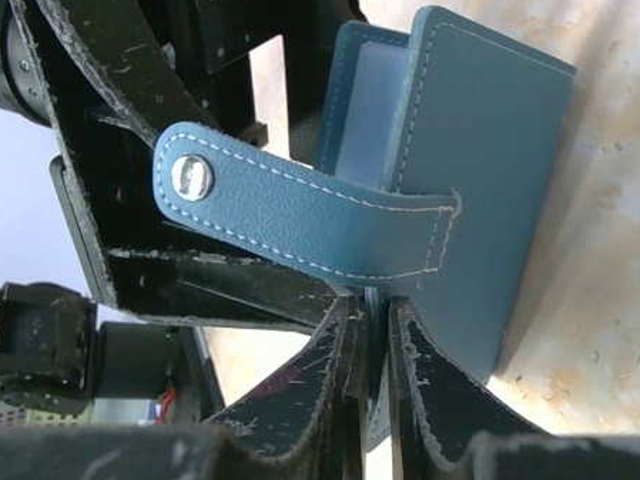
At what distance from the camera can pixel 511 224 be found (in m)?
0.18

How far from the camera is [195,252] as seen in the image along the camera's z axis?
17.7 centimetres

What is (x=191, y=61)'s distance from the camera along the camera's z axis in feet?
0.63

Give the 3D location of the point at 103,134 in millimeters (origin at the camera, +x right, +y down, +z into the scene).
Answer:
(-54, -27, 161)

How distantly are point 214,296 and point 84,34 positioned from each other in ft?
0.27

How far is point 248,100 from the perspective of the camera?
0.782 ft

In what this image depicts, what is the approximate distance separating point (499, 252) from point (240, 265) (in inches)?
2.98

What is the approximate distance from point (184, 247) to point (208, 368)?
33.2 centimetres

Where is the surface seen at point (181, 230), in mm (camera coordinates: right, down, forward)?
(-38, -3, 180)

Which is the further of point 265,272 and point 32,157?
point 32,157

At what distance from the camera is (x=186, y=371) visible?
1.654 feet

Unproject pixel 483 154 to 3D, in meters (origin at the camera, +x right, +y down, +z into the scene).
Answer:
(0.043, -0.023, 0.159)

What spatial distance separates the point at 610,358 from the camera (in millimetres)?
163

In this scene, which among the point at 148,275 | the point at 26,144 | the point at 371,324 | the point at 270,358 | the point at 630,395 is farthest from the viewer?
the point at 26,144

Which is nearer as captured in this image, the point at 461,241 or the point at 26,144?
the point at 461,241

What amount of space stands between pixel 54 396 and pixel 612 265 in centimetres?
42.7

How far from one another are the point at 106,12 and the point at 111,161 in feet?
0.13

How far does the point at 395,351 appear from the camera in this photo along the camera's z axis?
0.11 m

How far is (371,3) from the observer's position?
0.32 m

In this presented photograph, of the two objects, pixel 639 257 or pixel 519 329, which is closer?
pixel 639 257

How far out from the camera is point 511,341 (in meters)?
0.20

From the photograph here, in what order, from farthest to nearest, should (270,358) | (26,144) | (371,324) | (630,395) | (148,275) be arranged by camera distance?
(26,144) → (270,358) → (148,275) → (630,395) → (371,324)

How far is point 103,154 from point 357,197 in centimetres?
7.5
